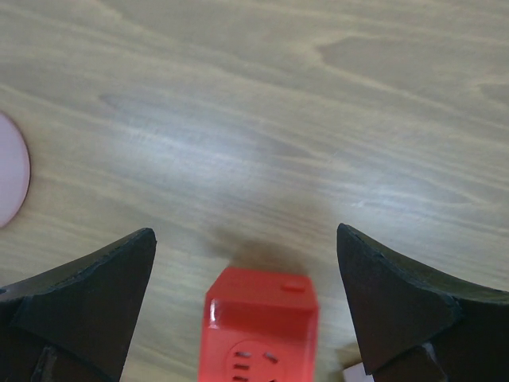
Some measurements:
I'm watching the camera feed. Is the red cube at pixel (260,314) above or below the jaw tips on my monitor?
below
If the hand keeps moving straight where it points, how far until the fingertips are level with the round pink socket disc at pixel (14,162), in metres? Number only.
0.073
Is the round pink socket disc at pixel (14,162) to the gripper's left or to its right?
left
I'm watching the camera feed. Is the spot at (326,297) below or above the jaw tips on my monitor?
below
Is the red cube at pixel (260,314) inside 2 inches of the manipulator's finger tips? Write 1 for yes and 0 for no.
1
